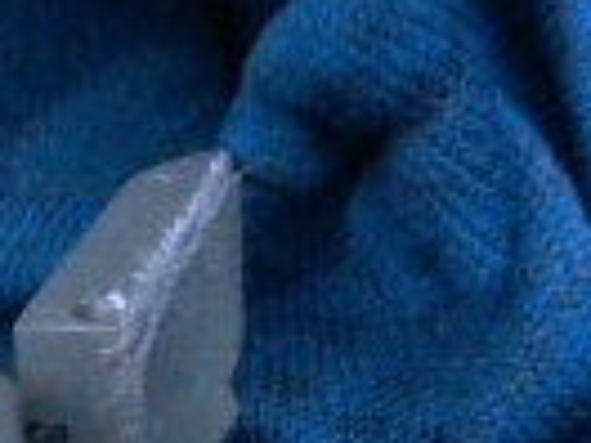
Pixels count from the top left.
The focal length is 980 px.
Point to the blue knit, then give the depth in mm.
(454, 29), 104 millimeters
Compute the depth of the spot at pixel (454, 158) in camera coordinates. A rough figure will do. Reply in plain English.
It's roughly 106 millimeters from the lens.
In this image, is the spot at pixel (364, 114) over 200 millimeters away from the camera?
no
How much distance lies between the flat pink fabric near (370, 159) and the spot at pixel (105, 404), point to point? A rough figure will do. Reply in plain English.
I can't spot any flat pink fabric.
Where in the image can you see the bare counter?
This photo doesn't show any bare counter.
